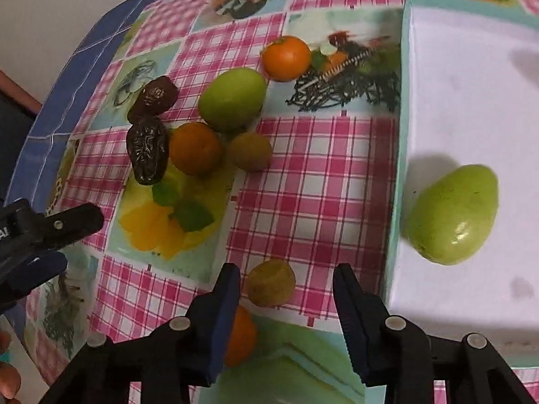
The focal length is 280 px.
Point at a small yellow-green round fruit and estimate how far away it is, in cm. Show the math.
Position in the image: (250, 151)
Opposite edges: (229, 151), (272, 151)
Span in the image = 272 - 229 = 43 px
True span ≈ 2.6 cm
Depth = focal length × true span / span in the image = 280 × 2.6 / 43 = 16.9 cm
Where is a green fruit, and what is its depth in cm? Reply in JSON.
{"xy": [449, 222], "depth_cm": 10.1}
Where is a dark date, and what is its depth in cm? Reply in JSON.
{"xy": [146, 137], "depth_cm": 19.4}
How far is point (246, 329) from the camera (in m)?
0.129
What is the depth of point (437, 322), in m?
0.117
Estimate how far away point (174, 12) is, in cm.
30.6
